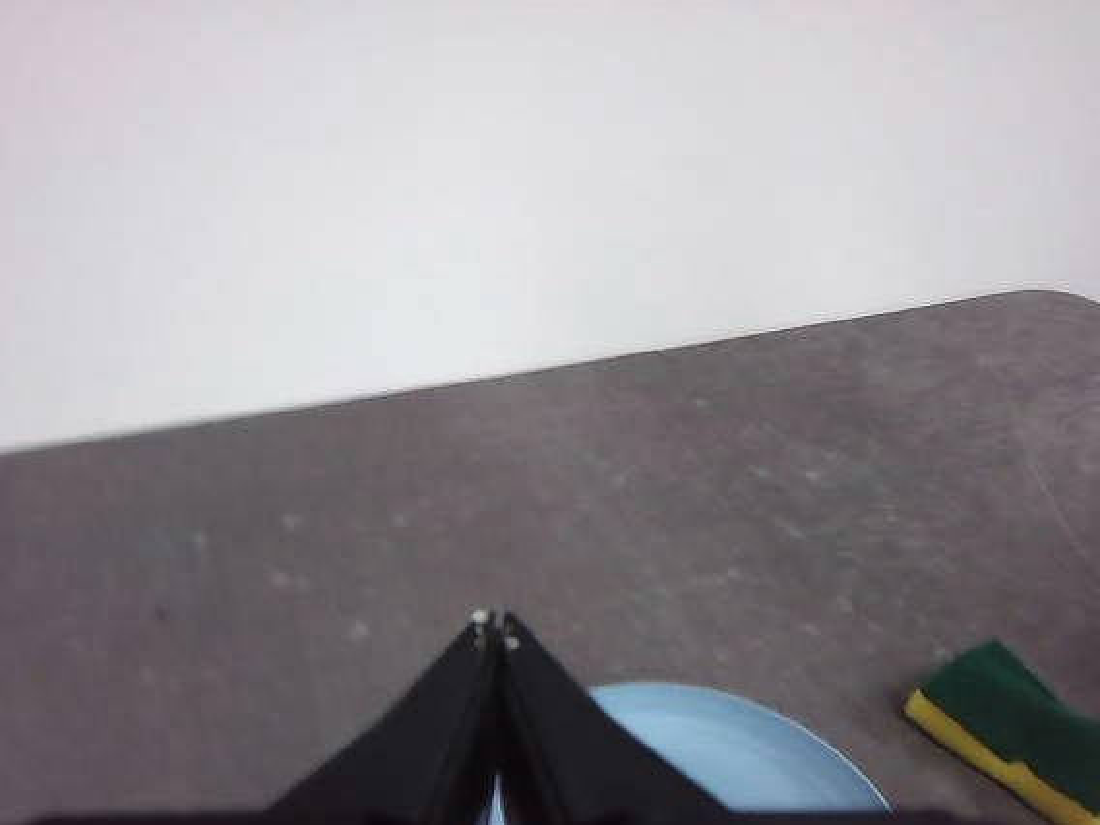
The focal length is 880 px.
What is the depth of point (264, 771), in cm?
45.8
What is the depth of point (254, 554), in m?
0.622
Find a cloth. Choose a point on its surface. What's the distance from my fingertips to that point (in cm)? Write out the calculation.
Where the fingertips would meet: at (494, 643), depth: about 13.3 cm
Cloth: at (1021, 723), depth: about 43.4 cm
Ahead = object depth - fingertip depth = 43.4 - 13.3 = 30.1 cm
Right of the fingertips: about 25.9 cm
Down from the fingertips: about 10.0 cm
Distance = sqrt(ahead^2 + right^2 + down^2) = sqrt(30.1^2 + 25.9^2 + 10.0^2) = 40.9 cm
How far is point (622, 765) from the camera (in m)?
0.087
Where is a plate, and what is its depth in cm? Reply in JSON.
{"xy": [733, 752], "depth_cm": 45.6}
